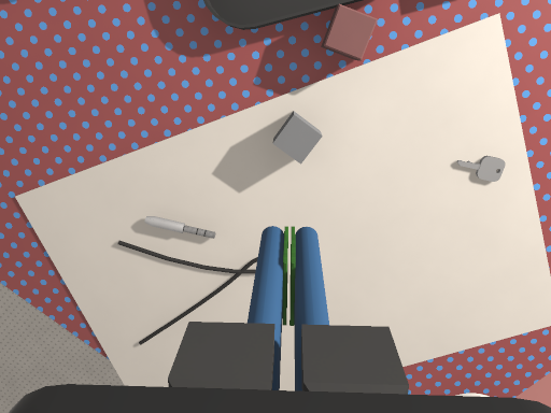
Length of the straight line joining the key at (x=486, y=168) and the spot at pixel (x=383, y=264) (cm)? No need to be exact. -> 13
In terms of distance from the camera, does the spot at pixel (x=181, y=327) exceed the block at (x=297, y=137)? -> yep
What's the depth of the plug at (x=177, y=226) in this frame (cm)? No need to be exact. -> 40
